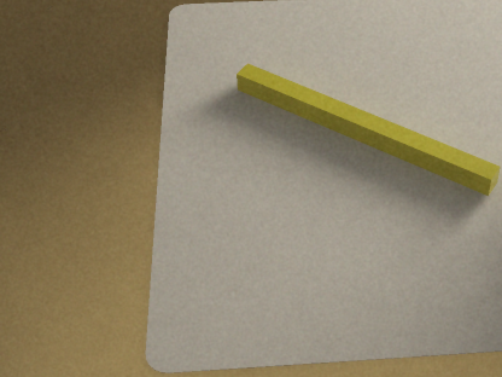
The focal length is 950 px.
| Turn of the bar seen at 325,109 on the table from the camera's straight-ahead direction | 52 degrees |
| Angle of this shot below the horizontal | 47 degrees |
